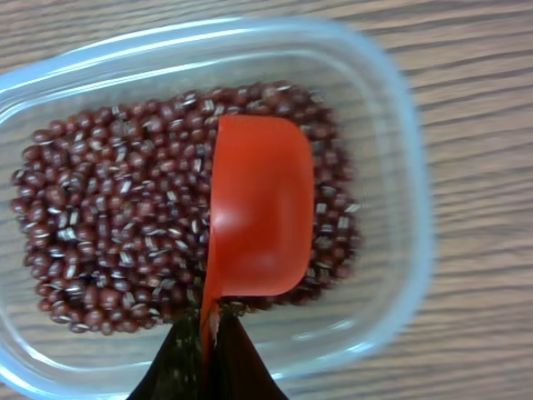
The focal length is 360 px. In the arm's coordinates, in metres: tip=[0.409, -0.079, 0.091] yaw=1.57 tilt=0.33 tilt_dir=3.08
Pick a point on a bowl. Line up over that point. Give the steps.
Bowl: pixel (56, 365)
Spot straight below the gripper: (213, 247)
Gap right in the image ≈ -0.086 m
Gap up in the image ≈ -0.067 m
Image right, in the arm's axes = (cos(yaw), sin(yaw)) = (cos(1.57), sin(1.57)) = (0.001, 1.000)
Image up, in the arm's axes = (-sin(yaw), cos(yaw)) = (-1.000, 0.001)
Move = gap right × image right + gap up × image up = -0.086 × (0.001, 1.000) + (-0.067) × (-1.000, 0.001) = (0.067, -0.086) m
New position = tip + move = (0.409, -0.079) + (0.067, -0.086) = (0.476, -0.165) m
Length of the move = √(0.067² + (-0.086)²) = 0.109 m
Lined up already (within 0.02 m)? 0.109 ≥ 0.02, so no
